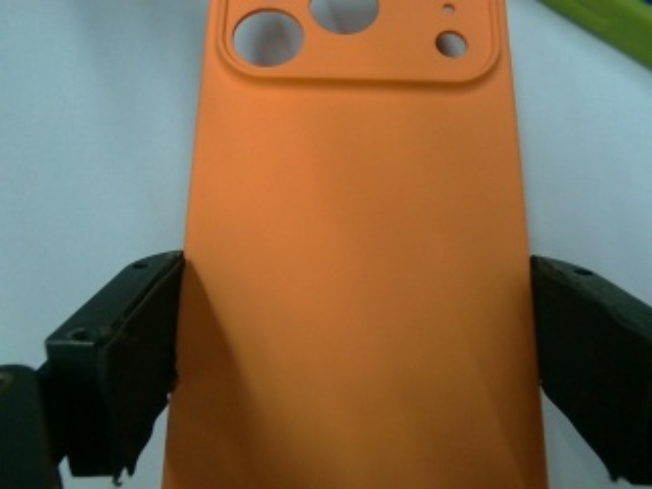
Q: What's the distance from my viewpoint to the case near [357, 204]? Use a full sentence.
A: The case near [357, 204] is at a depth of 8.6 cm.
